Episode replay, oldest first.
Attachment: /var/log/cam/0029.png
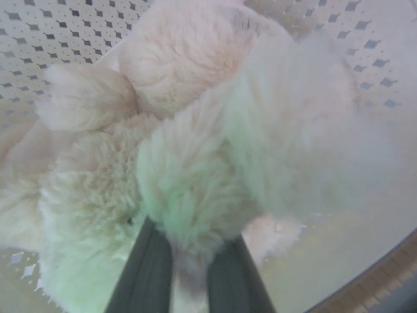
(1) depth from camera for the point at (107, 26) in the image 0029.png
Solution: 7.0 inches or so.
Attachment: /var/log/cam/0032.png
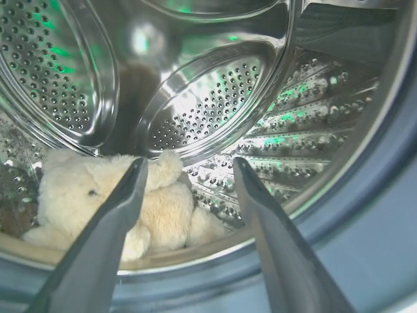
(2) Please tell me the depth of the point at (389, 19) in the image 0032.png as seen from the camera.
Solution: Close to 5.8 inches.
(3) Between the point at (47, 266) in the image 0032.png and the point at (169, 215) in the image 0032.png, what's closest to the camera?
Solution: The point at (47, 266) in the image 0032.png.
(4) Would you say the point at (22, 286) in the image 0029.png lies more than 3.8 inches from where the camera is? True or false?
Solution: true
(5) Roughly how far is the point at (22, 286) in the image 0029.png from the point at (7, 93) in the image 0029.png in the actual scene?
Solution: About 5.9 inches, straight-line.
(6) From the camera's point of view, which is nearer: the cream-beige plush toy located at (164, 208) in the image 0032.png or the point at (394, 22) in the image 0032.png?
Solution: That's the point at (394, 22) in the image 0032.png.
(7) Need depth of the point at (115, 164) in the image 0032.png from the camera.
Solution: Close to 9.0 inches.
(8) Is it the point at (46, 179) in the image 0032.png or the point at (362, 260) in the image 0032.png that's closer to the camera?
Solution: That would be the point at (362, 260) in the image 0032.png.
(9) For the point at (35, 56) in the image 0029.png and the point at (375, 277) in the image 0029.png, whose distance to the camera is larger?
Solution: The point at (35, 56) in the image 0029.png, by depth.
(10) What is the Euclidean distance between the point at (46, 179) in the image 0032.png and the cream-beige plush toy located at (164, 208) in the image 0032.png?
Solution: That's roughly 5.3 inches.
